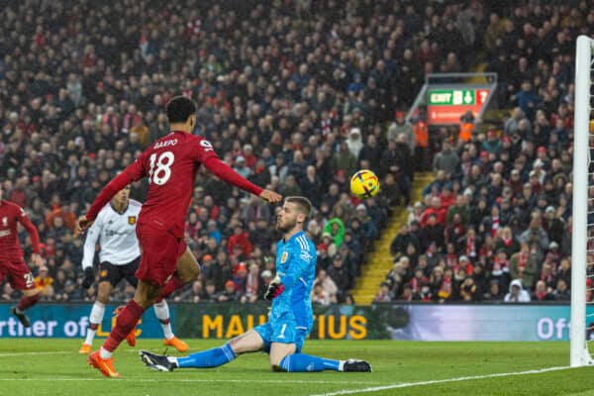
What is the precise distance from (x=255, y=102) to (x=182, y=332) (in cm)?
864

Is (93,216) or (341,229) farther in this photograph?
(341,229)

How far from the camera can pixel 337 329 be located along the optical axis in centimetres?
2227

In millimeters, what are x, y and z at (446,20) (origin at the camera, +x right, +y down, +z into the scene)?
(3524, -4175, 29641)

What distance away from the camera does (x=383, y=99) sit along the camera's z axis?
2900cm

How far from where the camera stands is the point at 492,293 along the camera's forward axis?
2227 cm

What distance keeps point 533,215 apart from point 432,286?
2206mm

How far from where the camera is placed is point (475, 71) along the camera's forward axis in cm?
2966

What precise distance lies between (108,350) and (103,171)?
18.2 m

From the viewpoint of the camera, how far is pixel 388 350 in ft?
54.7

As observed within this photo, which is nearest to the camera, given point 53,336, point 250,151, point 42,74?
point 53,336

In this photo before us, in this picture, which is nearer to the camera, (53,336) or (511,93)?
(53,336)

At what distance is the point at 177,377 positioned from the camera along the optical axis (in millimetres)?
10594

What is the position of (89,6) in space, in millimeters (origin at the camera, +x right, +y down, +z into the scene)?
(-5805, -5362, 35312)

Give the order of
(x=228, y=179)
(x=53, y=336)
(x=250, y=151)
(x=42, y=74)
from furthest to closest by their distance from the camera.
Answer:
(x=42, y=74) → (x=250, y=151) → (x=53, y=336) → (x=228, y=179)

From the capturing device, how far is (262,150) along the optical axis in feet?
91.1

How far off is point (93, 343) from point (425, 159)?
11092 millimetres

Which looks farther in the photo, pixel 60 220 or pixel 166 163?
pixel 60 220

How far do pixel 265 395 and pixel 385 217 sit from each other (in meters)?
17.2

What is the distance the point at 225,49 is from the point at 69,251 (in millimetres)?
8107

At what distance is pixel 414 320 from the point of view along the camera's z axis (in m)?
22.0

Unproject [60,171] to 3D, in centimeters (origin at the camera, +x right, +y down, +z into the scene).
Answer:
(-548, -61, 2928)

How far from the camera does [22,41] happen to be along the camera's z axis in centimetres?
3453
